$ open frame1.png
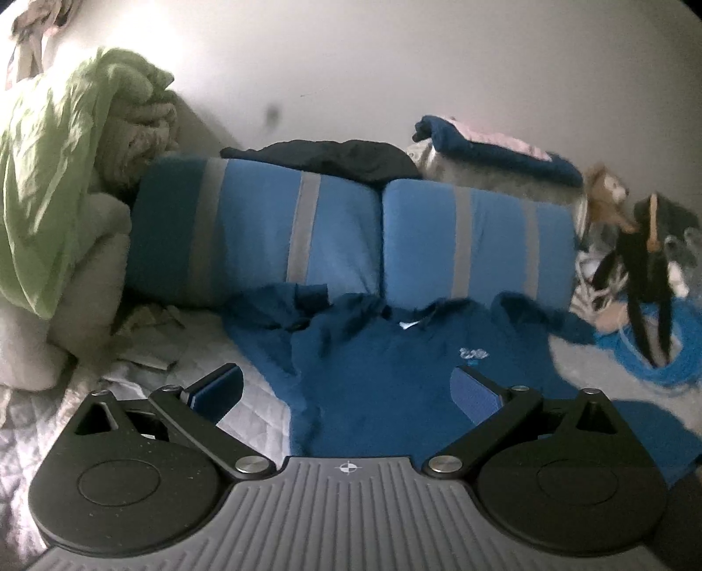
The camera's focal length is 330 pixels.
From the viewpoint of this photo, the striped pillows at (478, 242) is 714 millimetres away.
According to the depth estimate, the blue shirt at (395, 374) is 518 millimetres from the camera.
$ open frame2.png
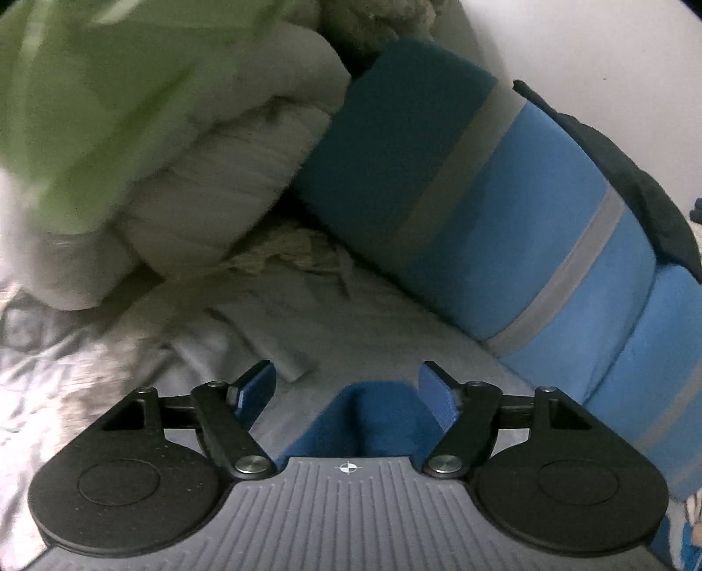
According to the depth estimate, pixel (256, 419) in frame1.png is 400 millimetres from the camera.
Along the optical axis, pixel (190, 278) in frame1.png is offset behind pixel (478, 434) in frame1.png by 532 millimetres.
